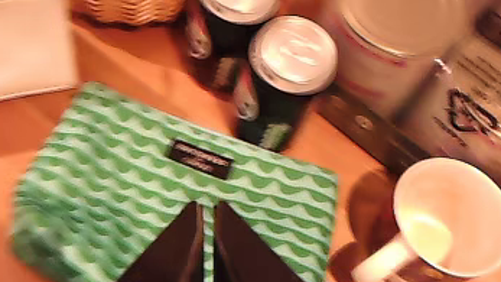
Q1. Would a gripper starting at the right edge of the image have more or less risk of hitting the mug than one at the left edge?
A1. More

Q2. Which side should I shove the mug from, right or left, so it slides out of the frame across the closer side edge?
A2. Left

